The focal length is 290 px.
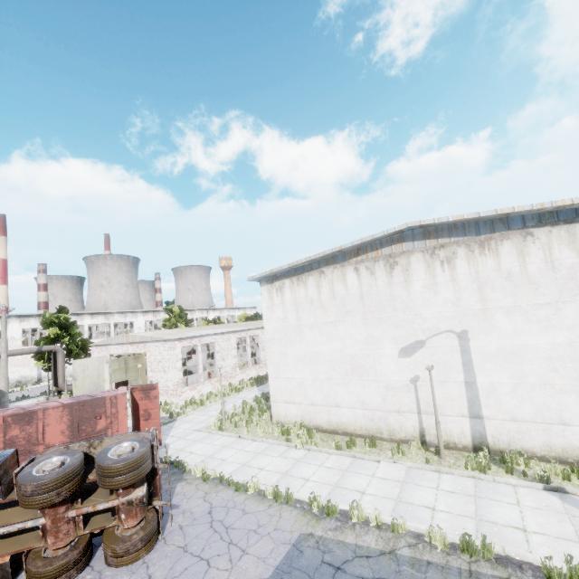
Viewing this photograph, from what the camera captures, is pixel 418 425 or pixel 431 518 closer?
pixel 431 518

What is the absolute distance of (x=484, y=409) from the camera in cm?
1066

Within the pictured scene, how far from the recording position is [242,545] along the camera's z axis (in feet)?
24.4

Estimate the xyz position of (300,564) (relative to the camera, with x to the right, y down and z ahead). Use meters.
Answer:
(0.26, 6.37, 6.71)

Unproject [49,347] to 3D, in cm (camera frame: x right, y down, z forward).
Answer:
(-2257, 548, 2720)

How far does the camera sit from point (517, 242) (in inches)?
405

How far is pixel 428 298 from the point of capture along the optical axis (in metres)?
11.8

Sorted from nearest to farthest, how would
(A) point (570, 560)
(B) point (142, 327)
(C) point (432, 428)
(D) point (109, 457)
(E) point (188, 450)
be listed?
(A) point (570, 560) → (D) point (109, 457) → (C) point (432, 428) → (E) point (188, 450) → (B) point (142, 327)

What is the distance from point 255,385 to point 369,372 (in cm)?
1465

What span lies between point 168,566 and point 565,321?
13564 millimetres

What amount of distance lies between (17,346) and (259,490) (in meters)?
47.3

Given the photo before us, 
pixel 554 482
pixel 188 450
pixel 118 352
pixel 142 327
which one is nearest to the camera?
pixel 554 482

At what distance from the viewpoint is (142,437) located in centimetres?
814

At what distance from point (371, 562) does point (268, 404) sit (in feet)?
44.5

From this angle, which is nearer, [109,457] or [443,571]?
[443,571]

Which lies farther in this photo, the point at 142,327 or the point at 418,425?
the point at 142,327

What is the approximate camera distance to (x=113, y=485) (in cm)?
701

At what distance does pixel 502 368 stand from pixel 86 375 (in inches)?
1178

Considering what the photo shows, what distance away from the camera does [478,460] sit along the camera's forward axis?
33.8 feet

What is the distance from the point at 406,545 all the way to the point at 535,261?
31.6ft

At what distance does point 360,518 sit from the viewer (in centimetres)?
789

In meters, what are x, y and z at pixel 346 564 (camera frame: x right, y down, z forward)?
(1.31, 6.25, 6.59)

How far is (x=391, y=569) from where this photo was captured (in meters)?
6.34
